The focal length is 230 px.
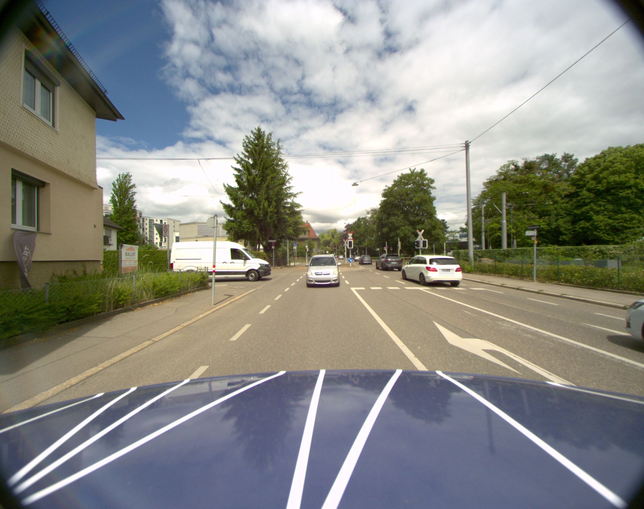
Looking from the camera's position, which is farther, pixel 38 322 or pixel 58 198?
pixel 58 198

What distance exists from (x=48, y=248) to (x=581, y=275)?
19.4 metres

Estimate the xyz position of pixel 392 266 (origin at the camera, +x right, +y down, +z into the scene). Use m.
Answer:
(6.22, 0.82, 20.26)

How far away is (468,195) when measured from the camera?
17.0 meters

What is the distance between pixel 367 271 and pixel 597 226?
34.7 metres

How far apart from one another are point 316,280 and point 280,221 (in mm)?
17737

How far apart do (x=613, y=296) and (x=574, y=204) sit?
41899mm

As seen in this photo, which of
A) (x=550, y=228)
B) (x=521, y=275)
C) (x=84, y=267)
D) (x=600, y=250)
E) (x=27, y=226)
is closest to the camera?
(x=27, y=226)

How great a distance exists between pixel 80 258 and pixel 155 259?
15438mm

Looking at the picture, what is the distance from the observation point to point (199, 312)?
6.83m

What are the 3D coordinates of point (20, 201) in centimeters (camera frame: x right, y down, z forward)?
(-785, -144, 587)

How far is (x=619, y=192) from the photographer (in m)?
30.5

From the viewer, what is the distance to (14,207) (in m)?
5.55

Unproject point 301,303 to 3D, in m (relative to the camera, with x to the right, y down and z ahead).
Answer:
(-0.80, 1.65, 8.05)

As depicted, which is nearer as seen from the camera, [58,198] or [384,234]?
[58,198]

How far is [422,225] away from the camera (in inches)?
1565

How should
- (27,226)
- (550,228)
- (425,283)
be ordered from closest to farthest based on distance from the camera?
(27,226) < (425,283) < (550,228)

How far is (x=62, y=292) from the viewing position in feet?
19.1

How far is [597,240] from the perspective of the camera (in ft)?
108

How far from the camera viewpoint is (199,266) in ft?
44.6

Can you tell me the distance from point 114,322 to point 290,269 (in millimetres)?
19908

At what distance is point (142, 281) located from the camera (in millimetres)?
6895

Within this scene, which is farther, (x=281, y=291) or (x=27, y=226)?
(x=281, y=291)
